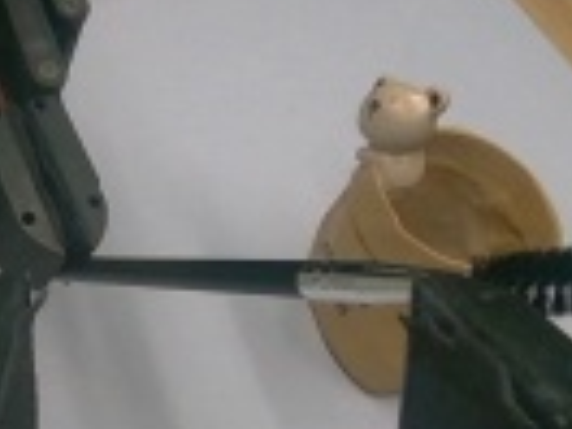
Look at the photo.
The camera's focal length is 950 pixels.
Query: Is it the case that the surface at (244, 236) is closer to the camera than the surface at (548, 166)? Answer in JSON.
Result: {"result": true}
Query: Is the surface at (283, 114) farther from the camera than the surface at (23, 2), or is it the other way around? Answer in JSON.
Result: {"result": "surface at (283, 114)"}
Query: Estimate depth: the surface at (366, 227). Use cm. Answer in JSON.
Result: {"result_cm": 34.4}
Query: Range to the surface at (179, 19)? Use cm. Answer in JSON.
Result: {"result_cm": 53.6}
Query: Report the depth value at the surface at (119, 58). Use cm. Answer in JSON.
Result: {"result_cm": 49.5}
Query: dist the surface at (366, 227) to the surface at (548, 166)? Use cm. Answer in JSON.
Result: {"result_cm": 20.4}
